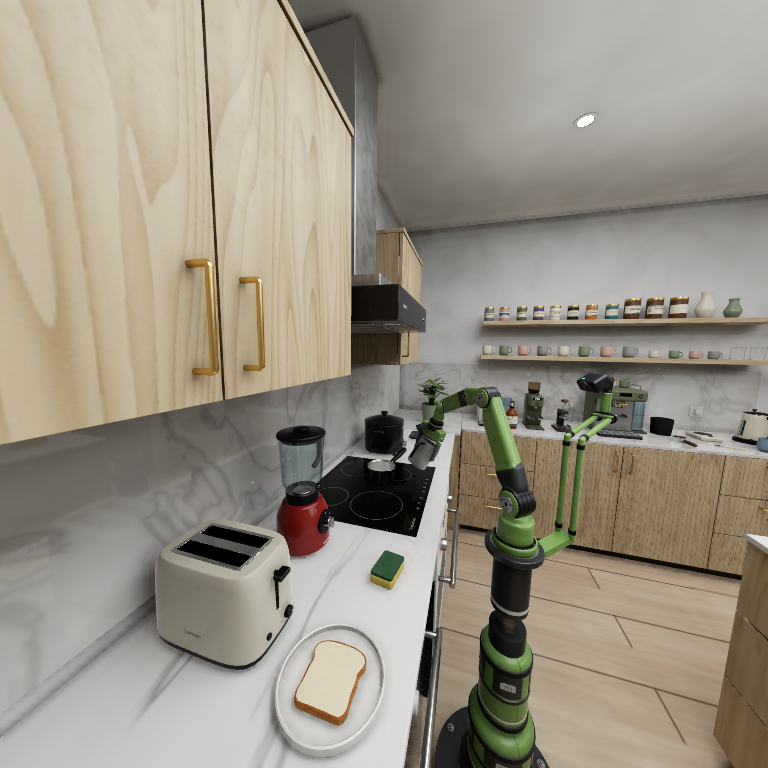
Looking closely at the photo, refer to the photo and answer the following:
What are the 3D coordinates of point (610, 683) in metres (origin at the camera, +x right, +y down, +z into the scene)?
(1.059, 1.401, 1.315)

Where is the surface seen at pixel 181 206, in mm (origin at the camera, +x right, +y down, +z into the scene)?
(-255, -224, 354)

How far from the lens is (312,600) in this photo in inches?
27.61

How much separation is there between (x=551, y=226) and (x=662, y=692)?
301.6 cm

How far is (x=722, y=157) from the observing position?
1.674 meters

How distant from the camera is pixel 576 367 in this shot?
2502mm

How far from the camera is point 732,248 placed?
2132 millimetres

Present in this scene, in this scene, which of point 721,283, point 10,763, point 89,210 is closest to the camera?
point 89,210

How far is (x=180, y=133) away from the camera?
1.144 feet

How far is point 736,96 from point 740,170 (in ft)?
2.760

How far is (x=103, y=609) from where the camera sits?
56.5cm

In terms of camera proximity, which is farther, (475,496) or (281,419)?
(475,496)

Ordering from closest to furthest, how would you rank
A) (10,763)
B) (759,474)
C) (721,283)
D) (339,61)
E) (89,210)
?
1. (89,210)
2. (10,763)
3. (339,61)
4. (759,474)
5. (721,283)

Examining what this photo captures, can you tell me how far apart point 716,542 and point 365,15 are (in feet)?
11.200

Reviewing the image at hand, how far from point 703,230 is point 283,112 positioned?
3.187 m

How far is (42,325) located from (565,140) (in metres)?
2.260

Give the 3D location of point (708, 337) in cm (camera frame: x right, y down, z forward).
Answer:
(257.2, -36.9, 222.9)

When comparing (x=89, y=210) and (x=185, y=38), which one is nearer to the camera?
(x=89, y=210)

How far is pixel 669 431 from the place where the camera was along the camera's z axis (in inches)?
84.67

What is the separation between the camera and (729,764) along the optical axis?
41.76 inches

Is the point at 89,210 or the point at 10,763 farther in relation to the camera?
the point at 10,763

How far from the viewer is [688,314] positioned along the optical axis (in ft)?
7.376

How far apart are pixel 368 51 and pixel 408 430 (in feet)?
6.614
